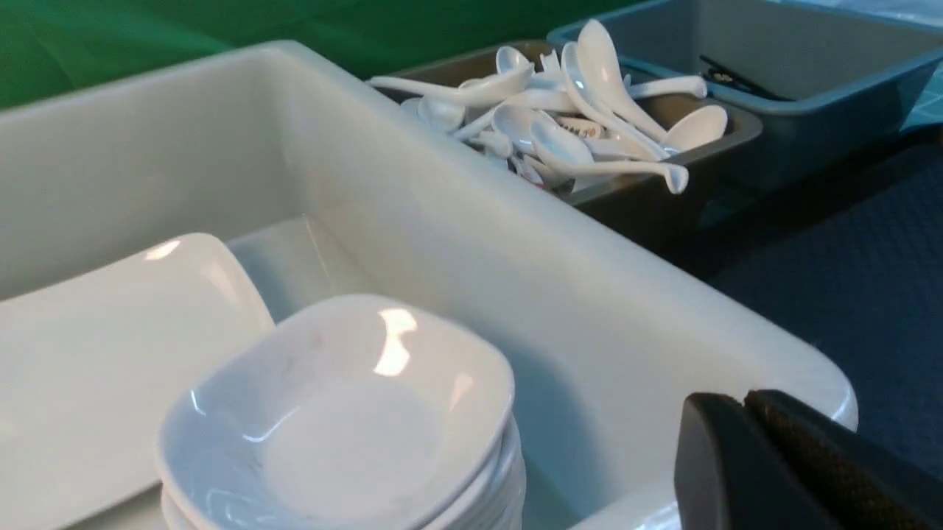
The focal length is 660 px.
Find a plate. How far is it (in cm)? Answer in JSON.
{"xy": [335, 433], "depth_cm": 27.5}
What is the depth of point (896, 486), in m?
0.086
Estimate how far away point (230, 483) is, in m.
0.246
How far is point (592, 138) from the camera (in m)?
0.490
